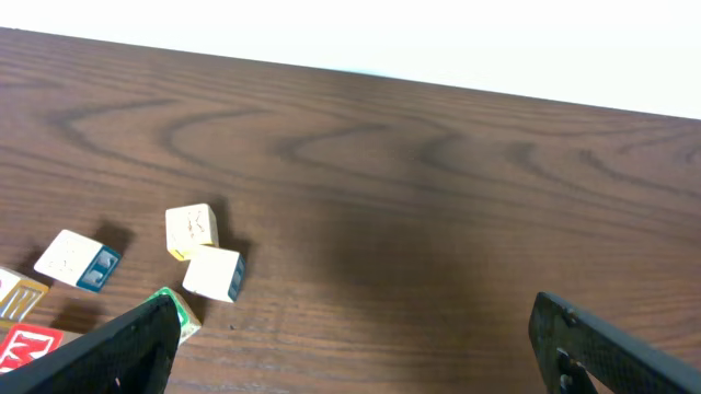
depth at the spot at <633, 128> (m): 0.385
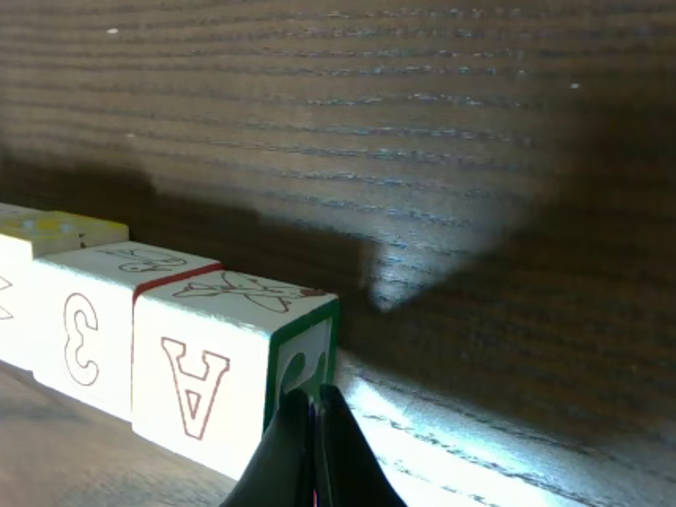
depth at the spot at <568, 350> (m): 0.093
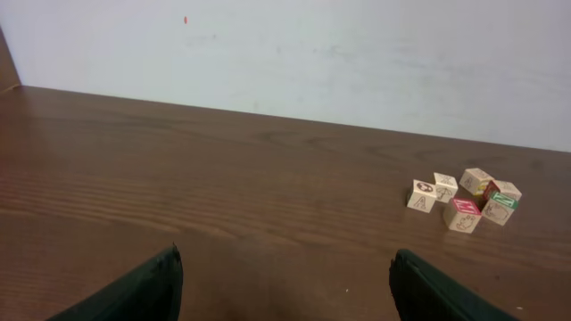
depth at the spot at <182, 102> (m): 0.613
